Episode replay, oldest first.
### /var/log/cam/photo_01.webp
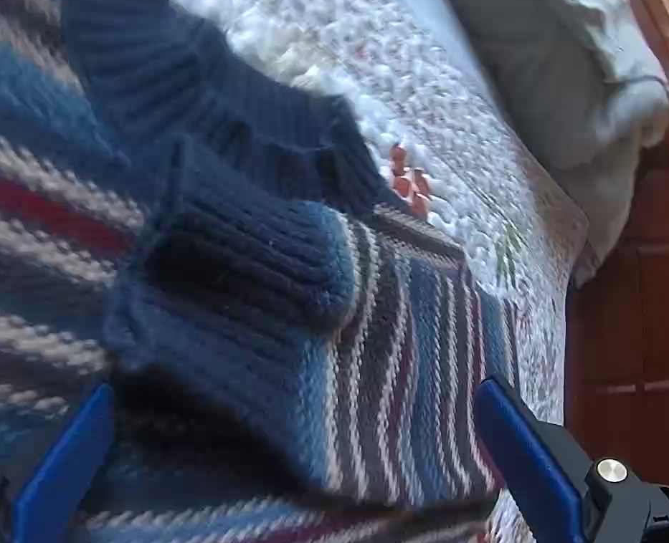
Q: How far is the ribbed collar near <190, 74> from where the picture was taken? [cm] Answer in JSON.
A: {"answer_cm": 14.4}
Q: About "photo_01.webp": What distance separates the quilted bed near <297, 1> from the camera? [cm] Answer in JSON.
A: {"answer_cm": 22.9}
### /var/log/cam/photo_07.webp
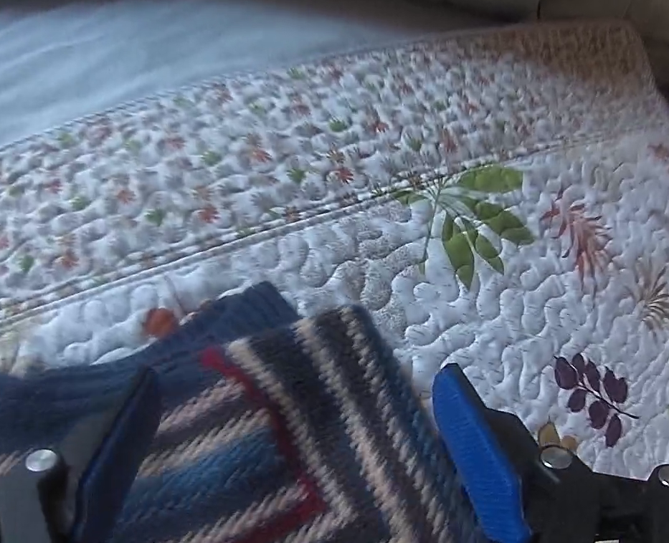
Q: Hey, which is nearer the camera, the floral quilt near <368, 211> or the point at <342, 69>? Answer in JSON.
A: {"answer": "floral quilt near <368, 211>"}
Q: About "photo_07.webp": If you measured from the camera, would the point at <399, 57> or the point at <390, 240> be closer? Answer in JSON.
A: {"answer": "point at <390, 240>"}
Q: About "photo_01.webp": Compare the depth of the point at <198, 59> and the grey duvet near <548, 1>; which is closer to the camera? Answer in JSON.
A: {"answer": "point at <198, 59>"}
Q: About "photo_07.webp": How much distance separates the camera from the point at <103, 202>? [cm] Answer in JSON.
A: {"answer_cm": 27.9}
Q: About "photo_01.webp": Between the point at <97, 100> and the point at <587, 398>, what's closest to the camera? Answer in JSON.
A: {"answer": "point at <97, 100>"}
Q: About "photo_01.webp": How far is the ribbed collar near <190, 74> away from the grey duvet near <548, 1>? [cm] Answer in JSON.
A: {"answer_cm": 59.6}
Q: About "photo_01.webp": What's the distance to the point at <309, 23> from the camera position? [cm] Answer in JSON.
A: {"answer_cm": 23.4}
